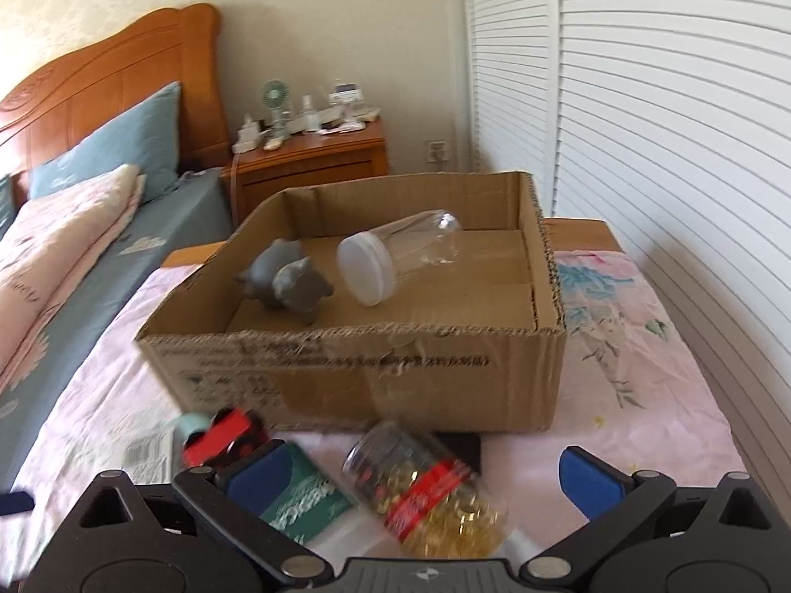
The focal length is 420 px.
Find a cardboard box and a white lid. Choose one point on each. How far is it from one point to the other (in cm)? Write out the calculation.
Cardboard box: at (464, 348), depth ≈ 18.9 cm
White lid: at (362, 258), depth ≈ 27.8 cm
Offset in the image plane ≈ 8.7 cm
Depth offset = 27.8 - 18.9 = 8.9 cm
Total distance = √(offset in the image plane² + depth offset²) = √(8.7² + 8.9²) = 12.4 cm
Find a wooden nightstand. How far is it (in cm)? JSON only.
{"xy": [340, 157], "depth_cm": 102.9}
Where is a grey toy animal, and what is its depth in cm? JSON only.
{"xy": [281, 278], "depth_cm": 27.7}
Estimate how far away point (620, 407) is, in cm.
23.9
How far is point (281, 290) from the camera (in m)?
0.273
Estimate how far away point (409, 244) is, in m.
0.295
